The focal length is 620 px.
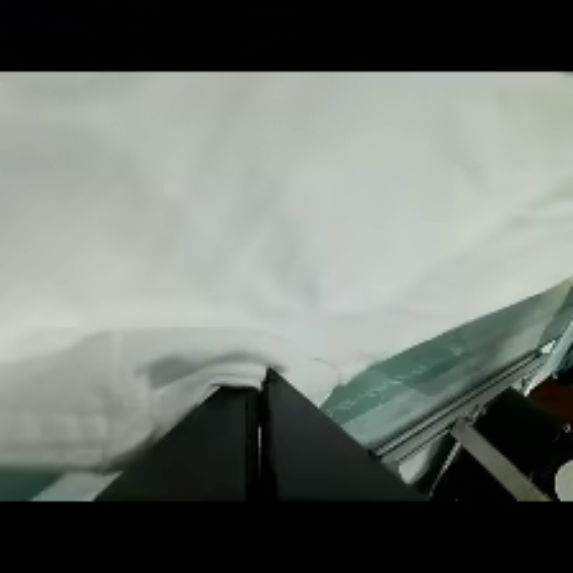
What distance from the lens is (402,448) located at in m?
0.52

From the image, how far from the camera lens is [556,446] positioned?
611 mm

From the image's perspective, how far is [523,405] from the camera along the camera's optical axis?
0.65 meters

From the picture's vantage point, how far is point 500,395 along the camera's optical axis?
670 mm

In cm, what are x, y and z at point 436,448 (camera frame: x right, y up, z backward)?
(16.7, -15.1, -60.7)

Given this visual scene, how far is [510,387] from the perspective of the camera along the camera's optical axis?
68.8 centimetres

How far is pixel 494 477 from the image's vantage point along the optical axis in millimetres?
593

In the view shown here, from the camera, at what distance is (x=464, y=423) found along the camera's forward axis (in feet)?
2.02

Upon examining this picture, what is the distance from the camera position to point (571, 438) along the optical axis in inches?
24.04

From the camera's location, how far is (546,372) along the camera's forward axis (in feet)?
2.79
